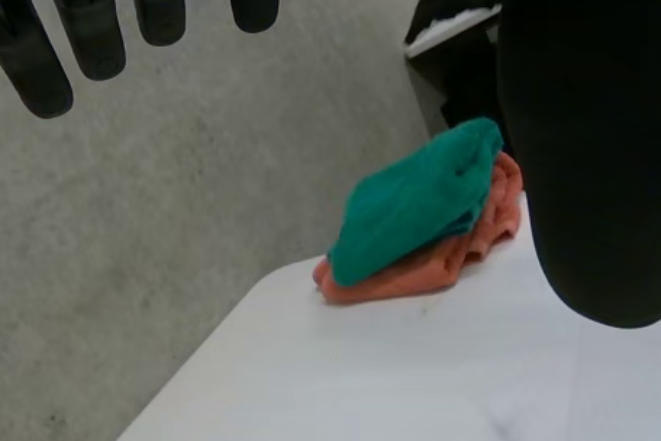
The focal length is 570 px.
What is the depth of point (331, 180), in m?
1.226
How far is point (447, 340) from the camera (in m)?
0.511
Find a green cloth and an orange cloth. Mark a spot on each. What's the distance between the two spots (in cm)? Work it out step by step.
Green cloth: at (429, 196), depth ≈ 55.7 cm
Orange cloth: at (429, 269), depth ≈ 58.7 cm
Difference in the image plane ≈ 7.3 cm
Depth difference = 58.7 - 55.7 = 3.0 cm
Straight-line distance = √(difference in the image plane² + depth difference²) = √(7.3² + 3.0²) = 7.9 cm
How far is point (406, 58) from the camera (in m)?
1.689
